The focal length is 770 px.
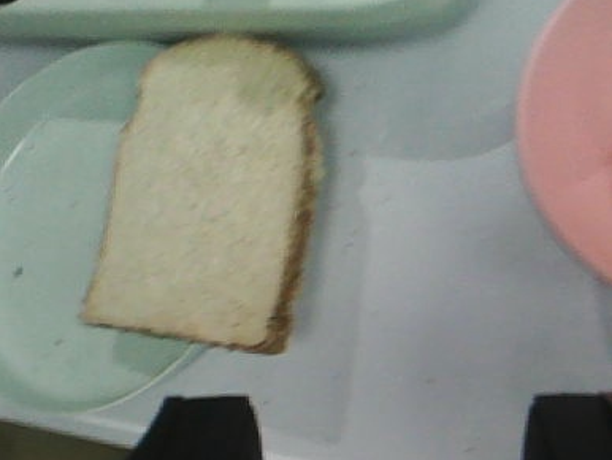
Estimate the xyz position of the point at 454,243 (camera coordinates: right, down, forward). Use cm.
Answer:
(5.9, 0.5, 30.7)

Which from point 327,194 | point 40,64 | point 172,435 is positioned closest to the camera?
point 172,435

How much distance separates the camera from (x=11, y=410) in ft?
1.273

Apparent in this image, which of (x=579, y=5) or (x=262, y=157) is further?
(x=262, y=157)

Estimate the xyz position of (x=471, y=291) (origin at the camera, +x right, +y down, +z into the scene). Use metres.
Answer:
(0.065, 0.024, 0.298)

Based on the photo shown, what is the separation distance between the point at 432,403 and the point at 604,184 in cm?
10.4

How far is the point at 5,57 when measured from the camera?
0.465 meters

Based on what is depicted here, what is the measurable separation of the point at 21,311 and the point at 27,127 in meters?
0.098

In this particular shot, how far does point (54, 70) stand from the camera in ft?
1.352

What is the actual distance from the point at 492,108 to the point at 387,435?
139mm

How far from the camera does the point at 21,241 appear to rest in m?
0.410

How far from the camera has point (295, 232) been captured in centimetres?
30.6

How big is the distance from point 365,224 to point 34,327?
0.174 metres

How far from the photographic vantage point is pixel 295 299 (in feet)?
1.097

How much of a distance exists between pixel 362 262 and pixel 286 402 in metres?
0.066

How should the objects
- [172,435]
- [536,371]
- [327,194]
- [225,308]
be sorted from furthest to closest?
[327,194]
[225,308]
[536,371]
[172,435]

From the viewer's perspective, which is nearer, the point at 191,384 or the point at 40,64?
the point at 191,384

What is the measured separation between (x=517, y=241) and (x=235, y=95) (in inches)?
5.30

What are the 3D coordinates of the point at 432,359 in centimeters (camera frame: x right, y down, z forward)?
(4.9, 5.0, 29.7)

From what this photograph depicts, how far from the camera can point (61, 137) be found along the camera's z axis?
41.8cm

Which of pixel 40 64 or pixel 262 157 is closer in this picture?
pixel 262 157

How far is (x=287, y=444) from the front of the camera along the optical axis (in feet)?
1.036

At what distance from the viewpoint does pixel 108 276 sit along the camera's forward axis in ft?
1.145
